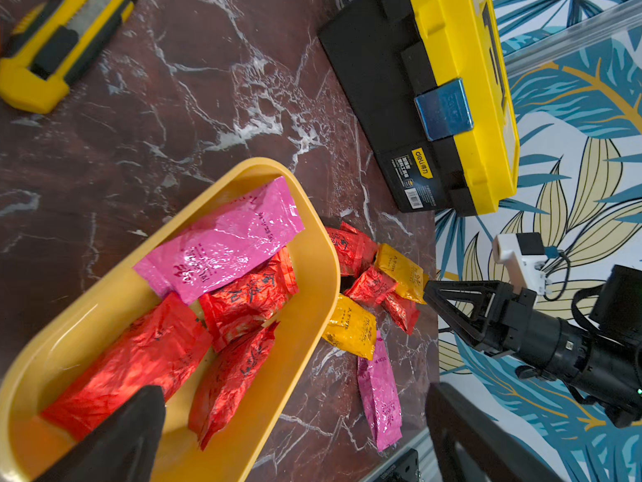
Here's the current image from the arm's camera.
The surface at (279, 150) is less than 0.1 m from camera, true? No
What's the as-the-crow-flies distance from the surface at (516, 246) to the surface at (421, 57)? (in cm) 24.8 cm
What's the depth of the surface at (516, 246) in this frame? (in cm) 37.1 cm
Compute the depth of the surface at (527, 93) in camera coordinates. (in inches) 26.2 in
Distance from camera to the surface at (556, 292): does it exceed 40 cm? Yes
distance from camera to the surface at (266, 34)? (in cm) 32.7 cm
